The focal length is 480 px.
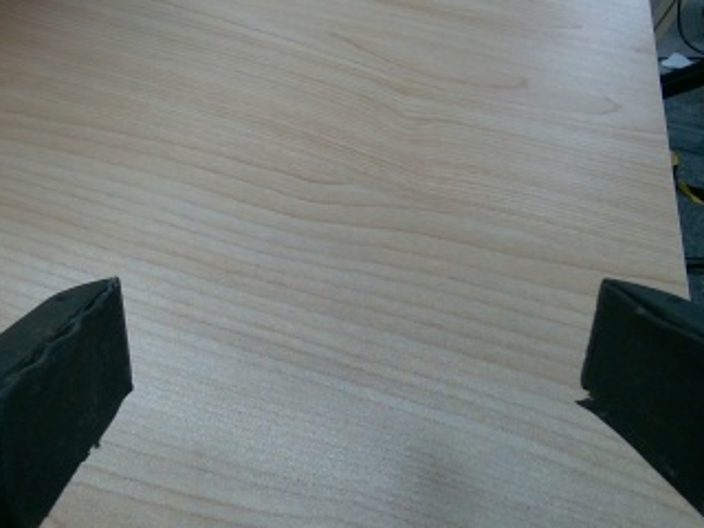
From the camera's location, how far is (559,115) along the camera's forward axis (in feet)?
0.77

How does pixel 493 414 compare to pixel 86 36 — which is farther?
pixel 86 36

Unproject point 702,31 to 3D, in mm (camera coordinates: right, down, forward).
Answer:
(1278, -851, 1858)

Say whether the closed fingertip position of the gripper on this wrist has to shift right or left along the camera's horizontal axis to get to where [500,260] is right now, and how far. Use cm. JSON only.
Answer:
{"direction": "right", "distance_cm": 5.6}

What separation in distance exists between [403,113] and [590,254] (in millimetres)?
100

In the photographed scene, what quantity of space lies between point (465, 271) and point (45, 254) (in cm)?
15.3

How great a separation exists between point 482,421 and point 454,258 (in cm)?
6.0

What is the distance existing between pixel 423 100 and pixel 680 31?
83.49 inches

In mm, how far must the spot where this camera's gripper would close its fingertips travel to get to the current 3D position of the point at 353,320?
53

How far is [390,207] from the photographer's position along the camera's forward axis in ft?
0.63

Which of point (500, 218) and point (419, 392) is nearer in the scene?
point (419, 392)

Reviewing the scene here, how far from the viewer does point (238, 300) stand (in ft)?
0.53

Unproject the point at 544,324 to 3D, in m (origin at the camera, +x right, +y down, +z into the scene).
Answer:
(0.067, 0.021, 0.173)

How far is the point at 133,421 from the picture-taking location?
0.449ft

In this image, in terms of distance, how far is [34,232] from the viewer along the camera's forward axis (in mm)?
166

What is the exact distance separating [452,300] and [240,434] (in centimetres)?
8.5

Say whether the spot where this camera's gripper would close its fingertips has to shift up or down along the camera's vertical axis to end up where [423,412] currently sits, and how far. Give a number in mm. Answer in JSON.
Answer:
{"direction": "down", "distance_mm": 40}

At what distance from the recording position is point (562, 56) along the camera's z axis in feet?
0.85

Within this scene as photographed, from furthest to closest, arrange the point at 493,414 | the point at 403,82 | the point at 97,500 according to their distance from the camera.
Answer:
the point at 403,82 → the point at 493,414 → the point at 97,500

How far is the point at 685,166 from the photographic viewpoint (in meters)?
1.45

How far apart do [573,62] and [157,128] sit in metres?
0.21

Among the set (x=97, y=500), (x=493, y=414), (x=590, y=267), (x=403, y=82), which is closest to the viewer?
(x=97, y=500)

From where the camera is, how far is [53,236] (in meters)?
0.17

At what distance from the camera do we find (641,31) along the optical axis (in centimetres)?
28.0

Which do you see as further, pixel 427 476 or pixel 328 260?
pixel 328 260

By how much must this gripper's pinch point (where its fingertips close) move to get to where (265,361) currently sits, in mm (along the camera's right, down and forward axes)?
(-27, 25, 40)

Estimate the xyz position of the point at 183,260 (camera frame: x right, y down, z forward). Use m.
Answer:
(-0.061, -0.001, 0.168)
